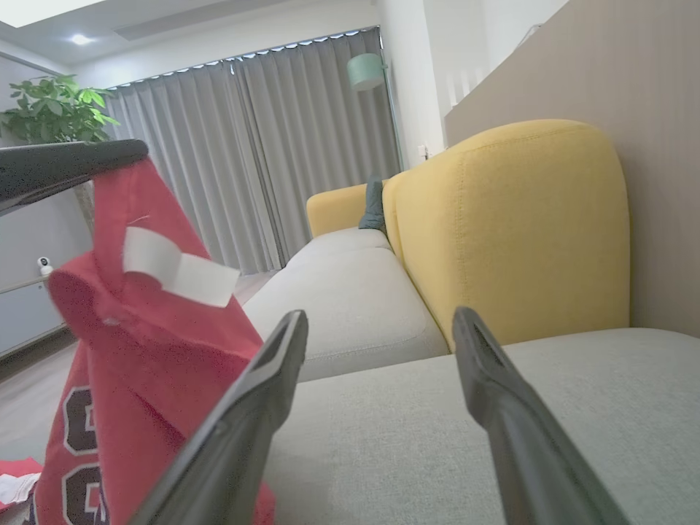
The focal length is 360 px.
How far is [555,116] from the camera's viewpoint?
78.9 centimetres

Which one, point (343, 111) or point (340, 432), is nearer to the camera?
point (340, 432)

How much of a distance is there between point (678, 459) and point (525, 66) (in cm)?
92.6

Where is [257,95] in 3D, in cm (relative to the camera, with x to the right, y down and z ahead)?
(-91.8, -166.4, 378.8)

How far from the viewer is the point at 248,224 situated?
397.6 cm

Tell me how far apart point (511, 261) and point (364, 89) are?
3.268 metres

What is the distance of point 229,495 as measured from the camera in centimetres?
6.1

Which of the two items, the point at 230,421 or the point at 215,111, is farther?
the point at 215,111

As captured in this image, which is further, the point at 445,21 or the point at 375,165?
the point at 375,165

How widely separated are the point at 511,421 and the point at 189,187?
14.167ft

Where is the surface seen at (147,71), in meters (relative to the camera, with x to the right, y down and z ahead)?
(-1.991, -1.877, 3.768)

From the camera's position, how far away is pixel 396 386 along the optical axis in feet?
1.403

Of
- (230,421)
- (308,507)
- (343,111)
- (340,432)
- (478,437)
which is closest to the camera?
(230,421)

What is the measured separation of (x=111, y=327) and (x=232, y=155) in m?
4.006

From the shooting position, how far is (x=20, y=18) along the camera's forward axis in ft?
9.456

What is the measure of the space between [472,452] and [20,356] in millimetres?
3416

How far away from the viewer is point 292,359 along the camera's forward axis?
94 millimetres

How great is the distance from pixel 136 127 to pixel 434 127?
3.311 meters

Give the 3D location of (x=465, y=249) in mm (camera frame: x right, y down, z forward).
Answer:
(190, -21, 581)

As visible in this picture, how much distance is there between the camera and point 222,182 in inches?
154.33

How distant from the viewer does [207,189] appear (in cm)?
394.1

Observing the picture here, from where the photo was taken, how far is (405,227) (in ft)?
4.299

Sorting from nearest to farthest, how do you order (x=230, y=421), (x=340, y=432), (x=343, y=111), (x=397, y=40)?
1. (x=230, y=421)
2. (x=340, y=432)
3. (x=397, y=40)
4. (x=343, y=111)
